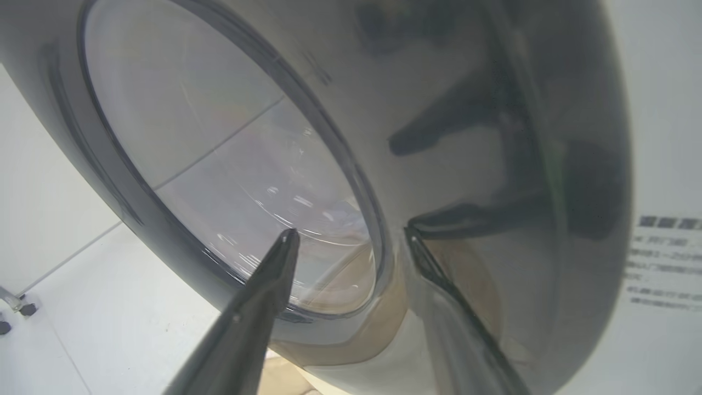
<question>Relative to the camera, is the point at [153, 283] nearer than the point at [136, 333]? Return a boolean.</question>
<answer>False</answer>
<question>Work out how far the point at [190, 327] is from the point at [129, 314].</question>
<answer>33.7 centimeters</answer>
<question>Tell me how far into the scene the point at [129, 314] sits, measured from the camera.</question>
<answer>97.0 centimeters</answer>
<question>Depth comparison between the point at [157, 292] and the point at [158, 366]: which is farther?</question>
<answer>The point at [157, 292]</answer>
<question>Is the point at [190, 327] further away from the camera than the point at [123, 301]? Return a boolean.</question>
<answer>False</answer>
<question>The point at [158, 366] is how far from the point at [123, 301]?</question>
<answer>45.4 centimeters</answer>
